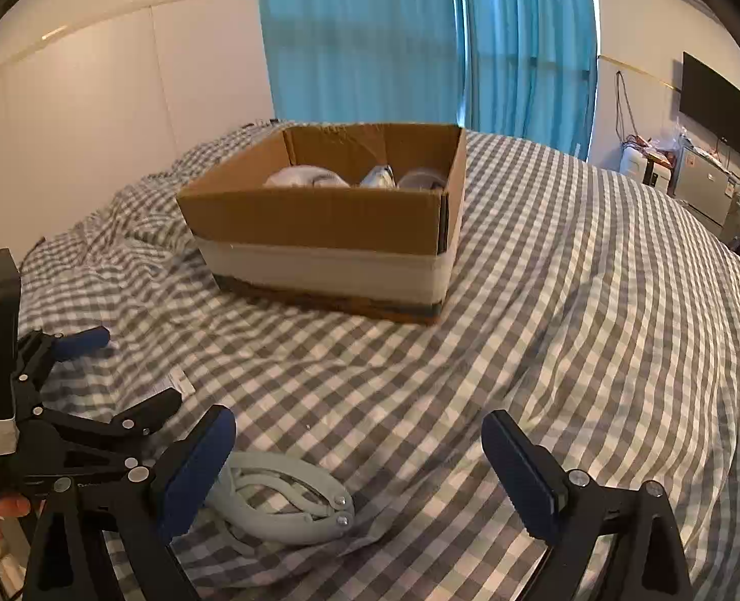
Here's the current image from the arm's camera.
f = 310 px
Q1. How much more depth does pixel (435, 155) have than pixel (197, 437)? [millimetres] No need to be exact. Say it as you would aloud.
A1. Two hundred twenty-two millimetres.

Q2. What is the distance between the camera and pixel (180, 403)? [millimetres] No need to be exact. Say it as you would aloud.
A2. One hundred sixty-one millimetres.

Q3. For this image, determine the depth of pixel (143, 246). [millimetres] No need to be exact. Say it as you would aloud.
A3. Three hundred twenty-five millimetres.

